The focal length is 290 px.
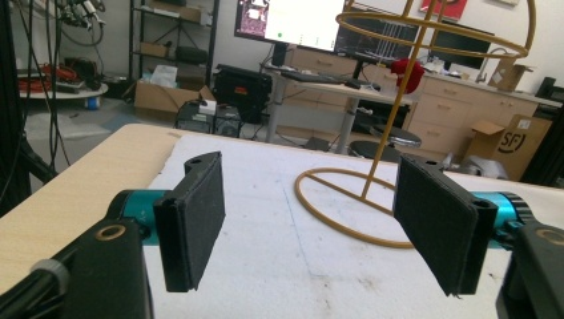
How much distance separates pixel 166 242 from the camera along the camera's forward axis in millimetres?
73

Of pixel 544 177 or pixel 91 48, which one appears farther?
pixel 91 48

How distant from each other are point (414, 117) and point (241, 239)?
9.620ft

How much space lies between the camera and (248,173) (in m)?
0.354

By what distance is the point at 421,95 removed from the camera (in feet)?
8.992

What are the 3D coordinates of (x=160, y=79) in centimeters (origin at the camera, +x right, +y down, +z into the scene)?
(-94.3, -62.3, 224.8)

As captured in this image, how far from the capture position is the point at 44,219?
21.0cm

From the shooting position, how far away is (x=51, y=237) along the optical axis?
19.6 cm

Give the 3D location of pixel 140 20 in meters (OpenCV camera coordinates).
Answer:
(-1.322, -1.301, 2.692)

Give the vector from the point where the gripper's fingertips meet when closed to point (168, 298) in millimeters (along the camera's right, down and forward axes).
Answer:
(-77, 76, 57)

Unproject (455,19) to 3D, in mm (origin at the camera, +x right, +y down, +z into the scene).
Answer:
(1885, -1504, 3079)

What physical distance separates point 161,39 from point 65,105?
109.5 centimetres

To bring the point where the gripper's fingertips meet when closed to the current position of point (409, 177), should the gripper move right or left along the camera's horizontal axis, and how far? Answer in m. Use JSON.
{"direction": "right", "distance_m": 0.037}

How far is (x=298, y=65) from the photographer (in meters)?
2.443

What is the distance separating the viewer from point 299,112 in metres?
2.231

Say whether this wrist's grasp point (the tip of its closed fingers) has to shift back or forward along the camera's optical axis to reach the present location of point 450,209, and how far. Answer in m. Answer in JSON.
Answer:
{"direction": "back", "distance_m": 0.034}

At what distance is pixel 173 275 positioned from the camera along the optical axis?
0.249 feet

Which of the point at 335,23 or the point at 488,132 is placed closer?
the point at 335,23

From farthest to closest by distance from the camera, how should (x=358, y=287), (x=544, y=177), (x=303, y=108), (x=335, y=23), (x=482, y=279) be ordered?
(x=303, y=108) > (x=335, y=23) > (x=544, y=177) > (x=482, y=279) > (x=358, y=287)

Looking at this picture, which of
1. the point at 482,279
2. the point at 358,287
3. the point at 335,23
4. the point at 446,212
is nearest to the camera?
the point at 446,212

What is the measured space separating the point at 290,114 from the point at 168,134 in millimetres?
1860

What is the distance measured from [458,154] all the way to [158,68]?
2992mm

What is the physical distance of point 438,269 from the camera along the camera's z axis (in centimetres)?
8.6

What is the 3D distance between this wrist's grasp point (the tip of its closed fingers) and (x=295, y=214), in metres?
0.182

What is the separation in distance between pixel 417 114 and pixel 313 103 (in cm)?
117.0

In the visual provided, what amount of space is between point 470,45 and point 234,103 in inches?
95.57

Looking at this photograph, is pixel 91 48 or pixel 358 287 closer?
pixel 358 287
